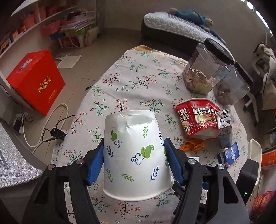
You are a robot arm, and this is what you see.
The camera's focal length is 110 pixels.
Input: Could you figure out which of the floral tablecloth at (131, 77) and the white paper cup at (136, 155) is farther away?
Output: the floral tablecloth
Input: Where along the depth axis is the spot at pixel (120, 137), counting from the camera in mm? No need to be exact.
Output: roughly 93 mm
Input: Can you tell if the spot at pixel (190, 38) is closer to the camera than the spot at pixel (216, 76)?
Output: no
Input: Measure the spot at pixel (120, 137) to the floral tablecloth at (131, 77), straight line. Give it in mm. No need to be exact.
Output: roughly 235 mm
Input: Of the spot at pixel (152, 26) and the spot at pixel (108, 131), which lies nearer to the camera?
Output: the spot at pixel (108, 131)
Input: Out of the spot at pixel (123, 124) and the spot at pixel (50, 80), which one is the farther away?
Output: the spot at pixel (50, 80)
